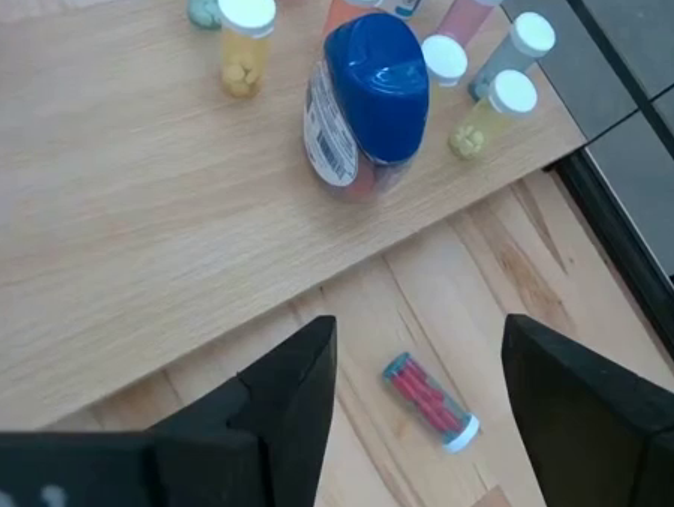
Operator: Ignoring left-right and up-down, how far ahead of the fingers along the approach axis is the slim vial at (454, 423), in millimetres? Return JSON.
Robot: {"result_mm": 140}
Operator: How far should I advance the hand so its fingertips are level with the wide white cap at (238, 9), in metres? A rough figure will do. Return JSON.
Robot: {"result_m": 0.15}
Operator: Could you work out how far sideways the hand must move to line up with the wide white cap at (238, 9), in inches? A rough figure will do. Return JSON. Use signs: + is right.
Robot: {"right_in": -3}
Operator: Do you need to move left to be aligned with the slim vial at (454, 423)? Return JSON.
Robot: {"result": false}
